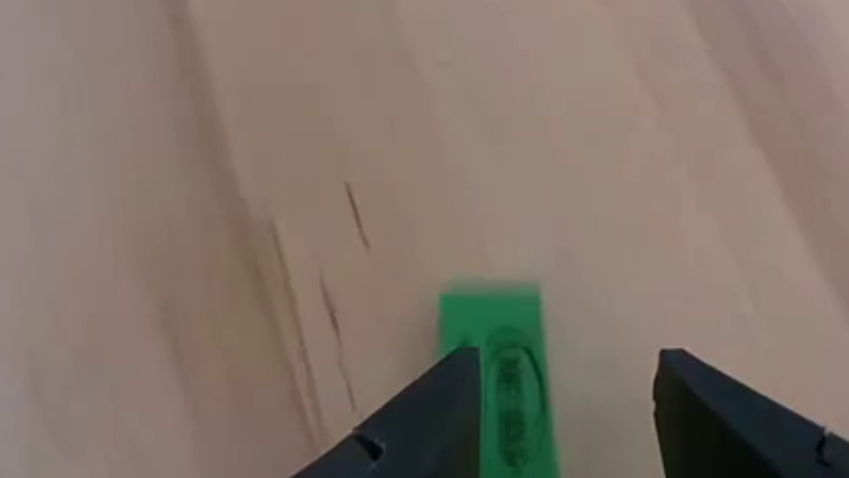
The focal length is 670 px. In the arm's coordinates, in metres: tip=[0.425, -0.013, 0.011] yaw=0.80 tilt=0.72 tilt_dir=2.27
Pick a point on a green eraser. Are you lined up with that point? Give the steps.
Green eraser: at (507, 415)
Where the gripper would land if lowered vertically: (560, 388)
Offset right in the picture: about -0.010 m
Offset up in the picture: about -0.006 m
Picture right, in the arm's axes = (cos(yaw), sin(yaw)) = (cos(0.80), sin(0.80)) = (0.697, 0.717)
Picture up, in the arm's axes = (-sin(yaw), cos(yaw)) = (-0.717, 0.697)
Move = offset right * picture right + offset up * picture up = -0.010 * (0.697, 0.717) + (-0.006) * (-0.717, 0.697) = (-0.003, -0.011) m
New position = tip + move = (0.425, -0.013) + (-0.003, -0.011) = (0.422, -0.024) m
Length of the move = sqrt((-0.003)^2 + (-0.011)^2) = 0.011 m
Lined up (within 0.02 m)? 0.011 < 0.02, so yes
